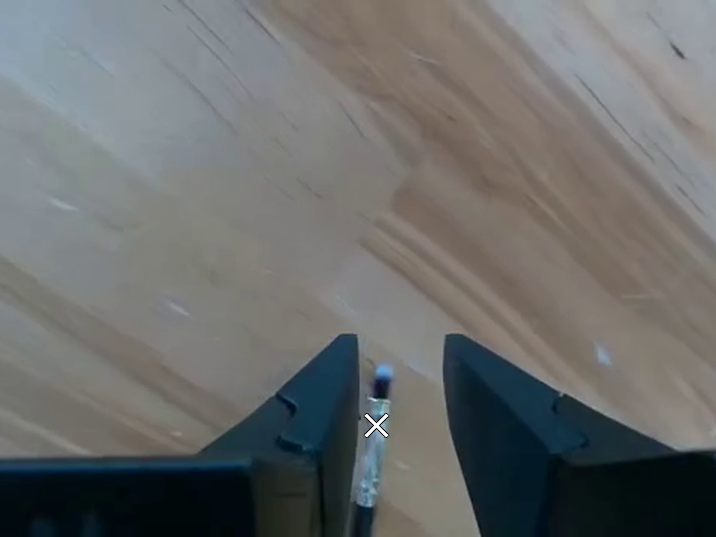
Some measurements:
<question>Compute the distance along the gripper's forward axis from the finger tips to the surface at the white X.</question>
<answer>11mm.</answer>
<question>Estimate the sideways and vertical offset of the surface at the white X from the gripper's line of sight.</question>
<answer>Left 7mm, then down 29mm.</answer>
